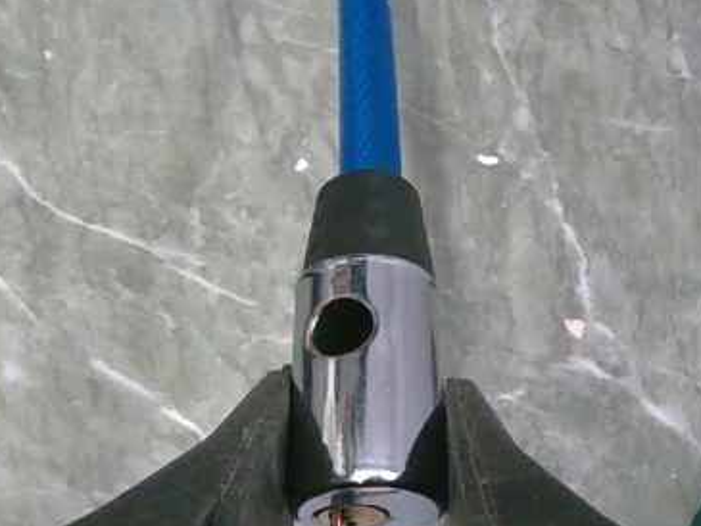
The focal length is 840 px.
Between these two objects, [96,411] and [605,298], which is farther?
[605,298]

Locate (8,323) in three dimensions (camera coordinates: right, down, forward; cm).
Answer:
(-11.4, 2.1, 28.5)

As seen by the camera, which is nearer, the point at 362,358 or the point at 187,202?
the point at 362,358

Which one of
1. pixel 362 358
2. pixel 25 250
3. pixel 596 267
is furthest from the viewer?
pixel 596 267

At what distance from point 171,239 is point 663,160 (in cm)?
18.7

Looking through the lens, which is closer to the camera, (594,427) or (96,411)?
(96,411)

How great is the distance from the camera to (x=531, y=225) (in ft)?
1.024

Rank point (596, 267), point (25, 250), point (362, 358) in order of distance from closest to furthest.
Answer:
1. point (362, 358)
2. point (25, 250)
3. point (596, 267)

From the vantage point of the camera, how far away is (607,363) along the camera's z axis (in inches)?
12.84

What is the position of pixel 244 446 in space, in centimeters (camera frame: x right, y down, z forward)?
(-1.3, 2.4, 10.8)

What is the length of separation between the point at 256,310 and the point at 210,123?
66mm

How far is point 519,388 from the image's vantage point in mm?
321

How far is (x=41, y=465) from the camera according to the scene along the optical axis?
0.294m

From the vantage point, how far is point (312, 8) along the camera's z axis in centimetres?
28.7

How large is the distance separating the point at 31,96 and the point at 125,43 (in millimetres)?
35

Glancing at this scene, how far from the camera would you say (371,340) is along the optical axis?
0.432ft

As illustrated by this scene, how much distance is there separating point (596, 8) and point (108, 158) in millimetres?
181

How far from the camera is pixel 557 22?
0.302 m

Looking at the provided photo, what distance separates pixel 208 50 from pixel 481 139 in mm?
100

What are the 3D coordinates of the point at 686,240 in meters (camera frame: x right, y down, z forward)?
(0.134, -0.009, 0.324)

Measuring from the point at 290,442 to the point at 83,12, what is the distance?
200 mm

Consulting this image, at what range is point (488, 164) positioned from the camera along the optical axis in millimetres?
305

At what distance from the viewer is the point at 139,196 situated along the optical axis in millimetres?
286
